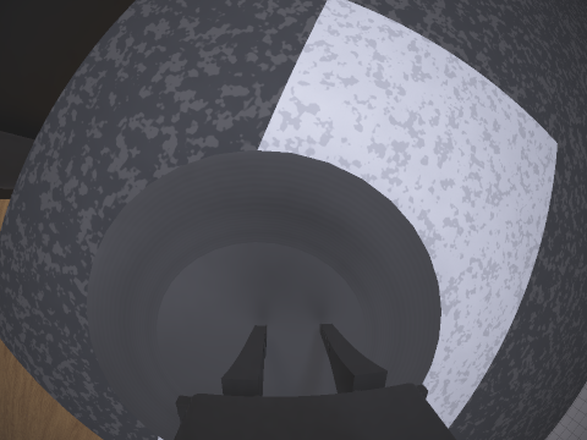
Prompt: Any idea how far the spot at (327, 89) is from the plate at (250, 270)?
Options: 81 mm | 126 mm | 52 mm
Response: 126 mm

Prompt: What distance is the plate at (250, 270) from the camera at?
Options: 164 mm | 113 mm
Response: 164 mm

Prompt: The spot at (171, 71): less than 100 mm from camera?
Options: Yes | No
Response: No

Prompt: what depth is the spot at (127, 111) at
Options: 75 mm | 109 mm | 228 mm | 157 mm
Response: 157 mm

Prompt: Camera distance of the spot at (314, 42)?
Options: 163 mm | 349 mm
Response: 163 mm

